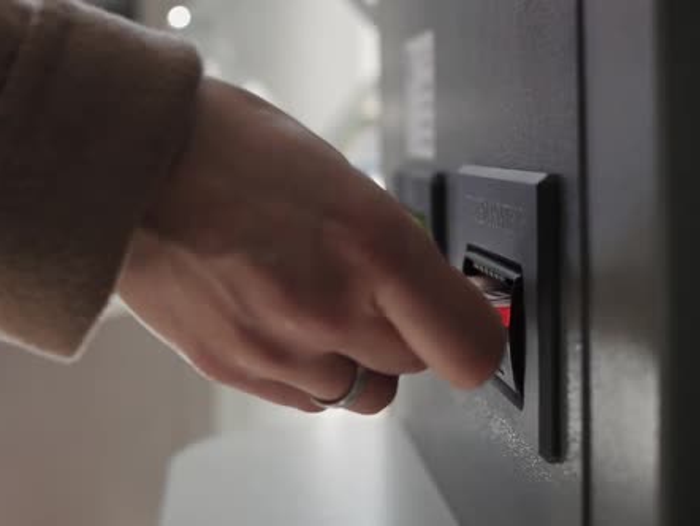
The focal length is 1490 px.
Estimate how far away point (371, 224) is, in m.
0.44
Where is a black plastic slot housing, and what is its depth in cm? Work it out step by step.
Pixel: (499, 295)
Endpoints: (490, 252), (521, 407)
Size in the image = √((521 − 490)² + (407 − 252)²) = 158 px
Real size ≈ 6.0 cm
Depth = focal length × real size / size in the image = 1490 × 6.0 / 158 = 56.6 cm
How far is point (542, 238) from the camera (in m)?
0.51
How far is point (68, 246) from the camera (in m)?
0.42
